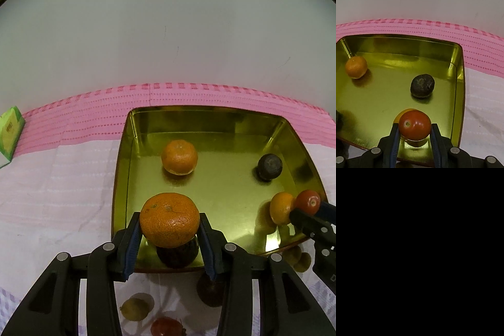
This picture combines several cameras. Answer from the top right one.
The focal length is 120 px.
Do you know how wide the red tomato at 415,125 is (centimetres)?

2.9 cm

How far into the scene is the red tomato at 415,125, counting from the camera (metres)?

0.102 m

